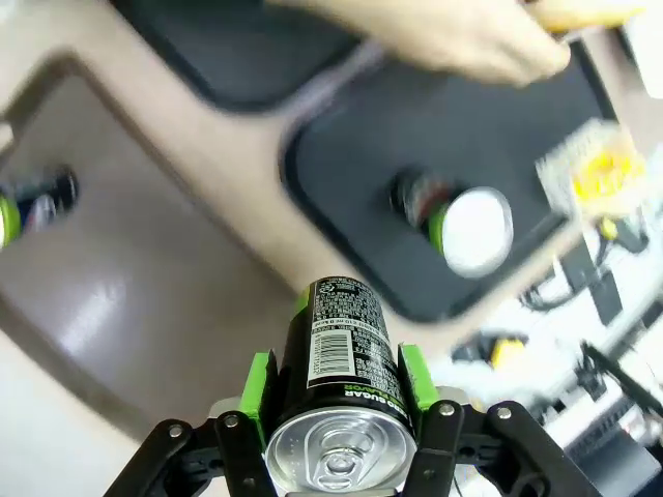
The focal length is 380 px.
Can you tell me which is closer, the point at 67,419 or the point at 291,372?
the point at 291,372

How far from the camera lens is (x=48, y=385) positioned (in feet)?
1.152

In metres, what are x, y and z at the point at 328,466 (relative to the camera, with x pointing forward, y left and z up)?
(0.111, 0.001, -0.071)

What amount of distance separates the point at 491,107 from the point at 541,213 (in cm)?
13.2

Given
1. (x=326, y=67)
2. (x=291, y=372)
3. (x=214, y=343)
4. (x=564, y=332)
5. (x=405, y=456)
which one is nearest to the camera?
(x=405, y=456)

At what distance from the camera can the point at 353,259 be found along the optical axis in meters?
0.343

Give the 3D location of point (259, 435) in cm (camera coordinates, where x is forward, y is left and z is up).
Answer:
(11.2, 2.4, -6.0)

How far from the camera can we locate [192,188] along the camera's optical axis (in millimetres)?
299

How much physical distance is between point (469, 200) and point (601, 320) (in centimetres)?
68.7

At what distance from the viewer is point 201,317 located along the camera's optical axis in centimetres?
34.4

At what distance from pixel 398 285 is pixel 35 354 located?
0.406 meters

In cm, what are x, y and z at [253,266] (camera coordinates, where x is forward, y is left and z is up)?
(33.3, 7.0, -1.2)

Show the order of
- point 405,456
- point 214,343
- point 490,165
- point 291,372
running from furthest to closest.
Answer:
point 214,343
point 490,165
point 291,372
point 405,456

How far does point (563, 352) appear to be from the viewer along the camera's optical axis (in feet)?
2.209

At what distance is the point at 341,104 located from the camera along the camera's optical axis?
0.957ft

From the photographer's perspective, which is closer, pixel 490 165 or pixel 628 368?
pixel 490 165

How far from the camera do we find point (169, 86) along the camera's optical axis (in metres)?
0.265

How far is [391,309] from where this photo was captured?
373mm

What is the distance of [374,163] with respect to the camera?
315mm

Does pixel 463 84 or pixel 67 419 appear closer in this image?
pixel 463 84

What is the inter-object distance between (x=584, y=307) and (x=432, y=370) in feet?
1.155

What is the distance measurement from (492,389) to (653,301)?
20.28 inches

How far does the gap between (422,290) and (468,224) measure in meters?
0.159
